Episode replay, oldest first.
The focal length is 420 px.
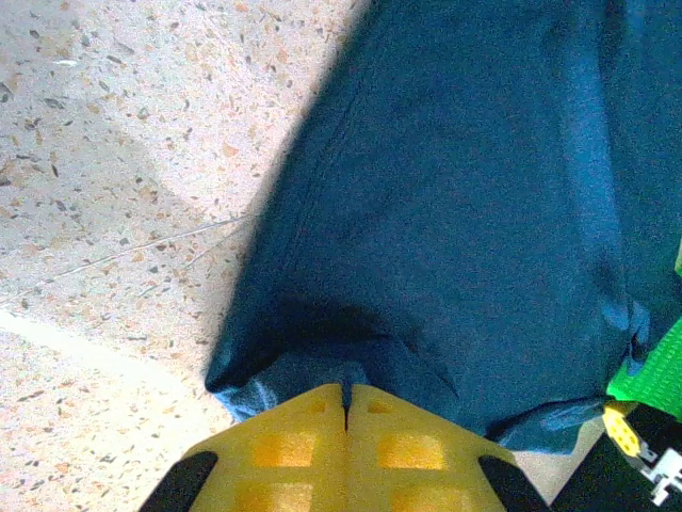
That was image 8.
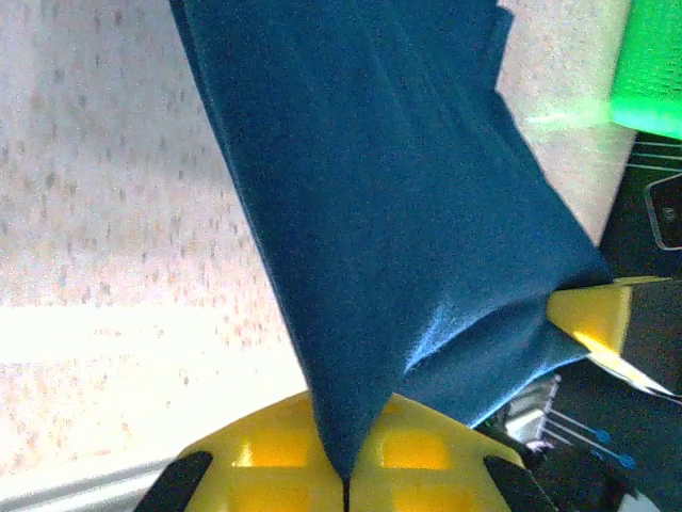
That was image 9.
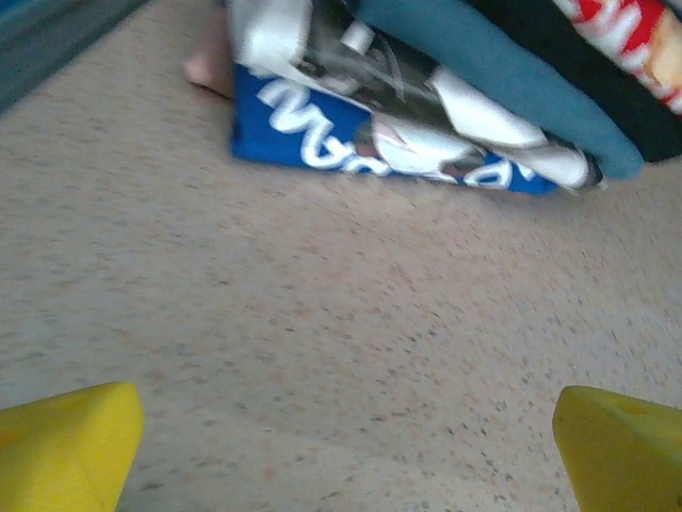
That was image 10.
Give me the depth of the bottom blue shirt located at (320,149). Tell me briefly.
Maybe 23.5cm.
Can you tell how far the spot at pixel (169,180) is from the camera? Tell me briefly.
Its depth is about 21.4cm.
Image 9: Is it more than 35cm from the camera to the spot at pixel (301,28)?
no
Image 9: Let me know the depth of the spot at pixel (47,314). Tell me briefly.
15.3cm from the camera.
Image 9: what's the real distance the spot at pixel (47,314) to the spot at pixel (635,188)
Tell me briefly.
They're about 78.2cm apart.
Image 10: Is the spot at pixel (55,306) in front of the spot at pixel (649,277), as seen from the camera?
yes
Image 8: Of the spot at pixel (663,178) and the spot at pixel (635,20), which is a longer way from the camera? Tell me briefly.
I'd go with the spot at pixel (663,178).
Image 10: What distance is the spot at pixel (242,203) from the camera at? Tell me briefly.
Roughly 22.0cm.
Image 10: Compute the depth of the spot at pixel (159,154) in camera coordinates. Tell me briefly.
22.2cm.
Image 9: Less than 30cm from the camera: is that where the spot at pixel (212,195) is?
yes
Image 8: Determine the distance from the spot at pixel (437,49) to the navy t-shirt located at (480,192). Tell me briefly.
My estimate is 8.3cm.
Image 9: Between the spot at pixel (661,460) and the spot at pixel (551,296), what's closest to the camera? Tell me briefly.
That would be the spot at pixel (551,296).
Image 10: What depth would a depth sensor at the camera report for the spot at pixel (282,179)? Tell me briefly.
About 23.9cm from the camera.
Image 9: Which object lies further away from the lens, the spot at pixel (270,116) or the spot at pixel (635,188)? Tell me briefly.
The spot at pixel (635,188), it's more distant.
